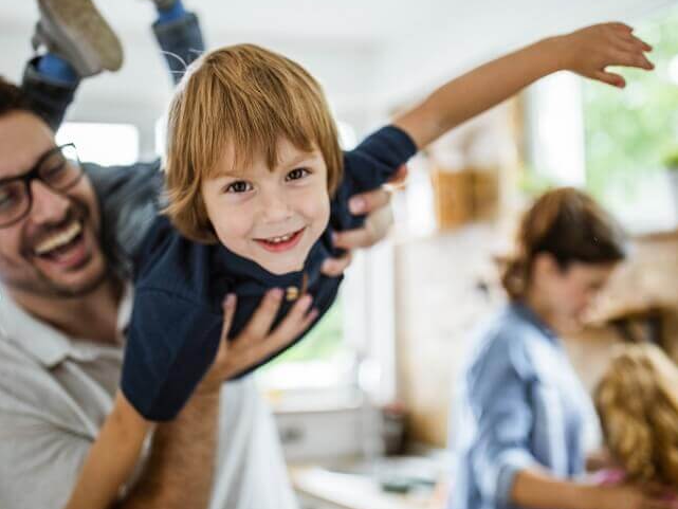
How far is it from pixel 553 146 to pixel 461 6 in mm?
413

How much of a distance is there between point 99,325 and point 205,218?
0.19 meters

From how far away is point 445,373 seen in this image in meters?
2.54

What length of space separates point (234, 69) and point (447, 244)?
79.5 inches

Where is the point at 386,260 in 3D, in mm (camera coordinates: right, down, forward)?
(159, 21, 2744)

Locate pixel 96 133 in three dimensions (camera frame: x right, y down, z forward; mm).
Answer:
(-201, -100, 684)

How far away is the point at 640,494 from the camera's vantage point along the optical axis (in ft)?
3.55

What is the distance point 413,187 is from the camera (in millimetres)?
2524

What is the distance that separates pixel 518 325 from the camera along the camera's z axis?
50.8 inches

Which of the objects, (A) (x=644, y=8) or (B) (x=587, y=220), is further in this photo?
(A) (x=644, y=8)

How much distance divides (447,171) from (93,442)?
1.80 m

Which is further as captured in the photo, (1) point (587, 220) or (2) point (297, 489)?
(2) point (297, 489)

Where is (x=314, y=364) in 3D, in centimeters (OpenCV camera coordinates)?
(-7, 30, 223)

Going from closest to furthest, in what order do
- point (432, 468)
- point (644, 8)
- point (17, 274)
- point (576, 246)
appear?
point (17, 274) → point (576, 246) → point (644, 8) → point (432, 468)

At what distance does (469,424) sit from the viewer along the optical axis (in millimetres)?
1307

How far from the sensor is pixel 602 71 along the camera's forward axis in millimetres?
564

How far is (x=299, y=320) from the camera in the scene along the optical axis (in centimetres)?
70

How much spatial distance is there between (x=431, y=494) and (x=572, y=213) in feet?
3.20

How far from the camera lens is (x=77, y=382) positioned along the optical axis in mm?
700

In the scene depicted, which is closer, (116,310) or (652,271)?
(116,310)

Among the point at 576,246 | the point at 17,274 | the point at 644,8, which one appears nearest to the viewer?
the point at 17,274

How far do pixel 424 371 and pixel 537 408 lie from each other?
4.66 ft

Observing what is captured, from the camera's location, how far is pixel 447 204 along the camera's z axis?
7.76 feet
